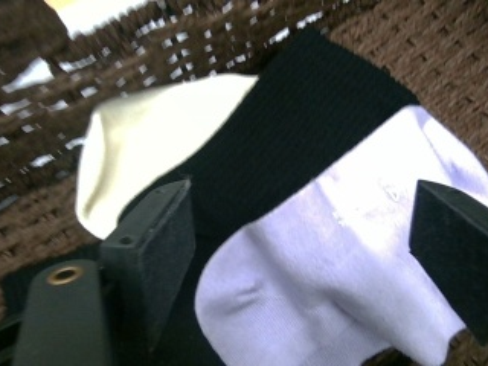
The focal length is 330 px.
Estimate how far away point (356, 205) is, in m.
0.136
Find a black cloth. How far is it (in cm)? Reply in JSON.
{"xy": [310, 128], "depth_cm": 14.8}
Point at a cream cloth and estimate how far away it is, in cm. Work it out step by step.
Location: (142, 145)
Endpoints: (119, 98), (180, 162)
Span in the image = sqrt((180 - 119)**2 + (162 - 98)**2) = 88 px
Real span ~ 4.3 cm
Distance from the camera = focal length * real span / span in the image = 330 * 4.3 / 88 = 16.1 cm
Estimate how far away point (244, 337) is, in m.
0.122
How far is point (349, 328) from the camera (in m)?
0.126
